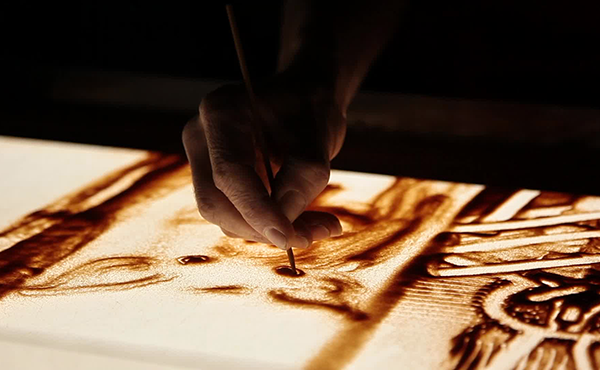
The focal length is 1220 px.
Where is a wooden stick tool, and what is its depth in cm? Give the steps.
Position in the image: (255, 112)
Edges: (227, 4), (295, 272)
Span in pixels = √((295 - 227)² + (272 - 4)²) = 276 px
Real span ≈ 16.0 cm
Depth = focal length · real span / span in pixels = 1220 · 16.0 / 276 = 70.7 cm
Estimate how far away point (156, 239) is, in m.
0.754
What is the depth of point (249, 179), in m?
0.683
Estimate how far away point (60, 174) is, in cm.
87.2
